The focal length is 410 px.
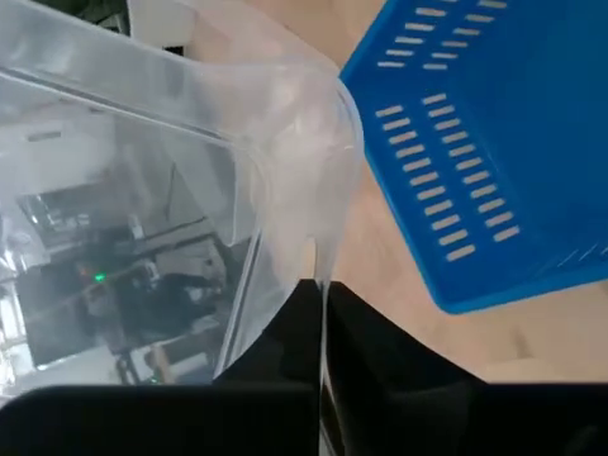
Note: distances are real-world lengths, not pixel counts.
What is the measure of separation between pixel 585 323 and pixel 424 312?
0.324ft

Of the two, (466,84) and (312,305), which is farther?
(466,84)

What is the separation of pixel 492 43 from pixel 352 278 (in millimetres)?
197

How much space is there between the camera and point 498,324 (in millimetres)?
220

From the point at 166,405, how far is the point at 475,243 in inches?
6.65

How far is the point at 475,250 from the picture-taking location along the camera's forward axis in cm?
17.9

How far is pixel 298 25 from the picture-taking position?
30.7 centimetres

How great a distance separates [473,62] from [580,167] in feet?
0.212

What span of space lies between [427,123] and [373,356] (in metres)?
0.151

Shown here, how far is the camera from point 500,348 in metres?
0.222

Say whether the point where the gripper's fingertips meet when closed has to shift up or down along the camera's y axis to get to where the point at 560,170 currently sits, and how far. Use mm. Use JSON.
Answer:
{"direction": "up", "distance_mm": 44}

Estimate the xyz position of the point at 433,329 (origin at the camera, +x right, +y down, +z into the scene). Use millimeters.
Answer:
(82, 65, 264)

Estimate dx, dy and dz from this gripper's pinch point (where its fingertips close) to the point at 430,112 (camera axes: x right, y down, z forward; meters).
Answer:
(0.054, -0.075, 0.087)

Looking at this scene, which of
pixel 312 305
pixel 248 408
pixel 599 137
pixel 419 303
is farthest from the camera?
pixel 419 303

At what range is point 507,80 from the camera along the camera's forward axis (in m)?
0.178

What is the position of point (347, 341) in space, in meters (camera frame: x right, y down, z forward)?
(0.008, 0.022, 0.080)

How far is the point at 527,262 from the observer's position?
0.180m

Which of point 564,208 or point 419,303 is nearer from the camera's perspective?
point 564,208

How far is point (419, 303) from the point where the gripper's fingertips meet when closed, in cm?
17.6

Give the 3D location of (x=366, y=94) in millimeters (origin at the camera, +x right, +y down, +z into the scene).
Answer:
(29, -61, 190)

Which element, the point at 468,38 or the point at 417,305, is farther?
the point at 417,305

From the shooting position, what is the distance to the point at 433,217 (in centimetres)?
18.0

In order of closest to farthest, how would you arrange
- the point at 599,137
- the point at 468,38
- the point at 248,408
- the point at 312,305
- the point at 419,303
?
the point at 248,408 → the point at 312,305 → the point at 599,137 → the point at 468,38 → the point at 419,303

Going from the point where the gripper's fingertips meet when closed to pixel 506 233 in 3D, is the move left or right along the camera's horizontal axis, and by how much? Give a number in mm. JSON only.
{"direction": "right", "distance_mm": 84}

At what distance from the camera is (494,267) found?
17.8cm

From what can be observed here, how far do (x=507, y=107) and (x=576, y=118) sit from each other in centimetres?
2.9

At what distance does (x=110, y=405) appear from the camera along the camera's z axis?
0.112 ft
